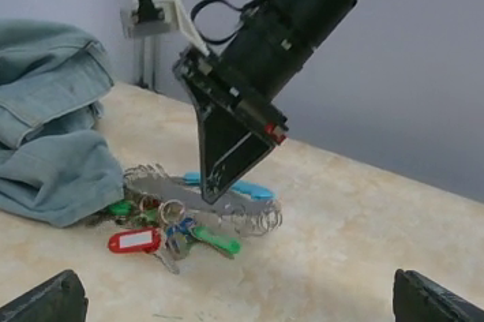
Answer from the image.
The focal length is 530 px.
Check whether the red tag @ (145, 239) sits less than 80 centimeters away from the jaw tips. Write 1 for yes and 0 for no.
1

